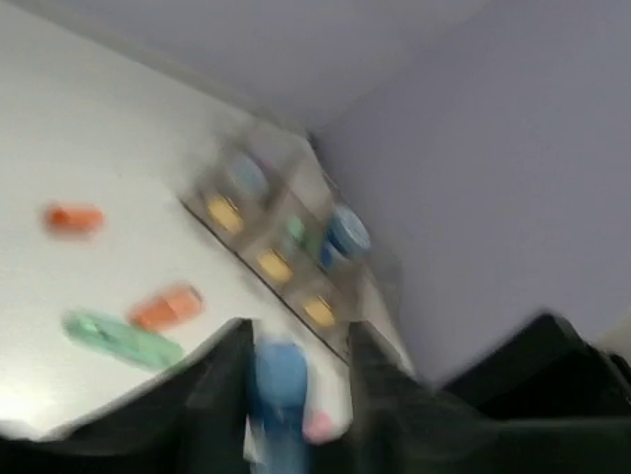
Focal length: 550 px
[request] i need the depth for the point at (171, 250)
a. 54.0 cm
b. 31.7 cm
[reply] a
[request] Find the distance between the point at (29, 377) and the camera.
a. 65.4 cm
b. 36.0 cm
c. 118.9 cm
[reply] b
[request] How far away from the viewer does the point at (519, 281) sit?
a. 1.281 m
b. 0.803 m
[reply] b
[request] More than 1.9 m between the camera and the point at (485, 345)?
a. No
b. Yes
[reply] a
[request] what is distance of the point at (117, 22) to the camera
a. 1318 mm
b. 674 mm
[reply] b
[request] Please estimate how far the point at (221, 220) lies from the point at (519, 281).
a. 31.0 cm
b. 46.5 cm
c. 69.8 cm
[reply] b
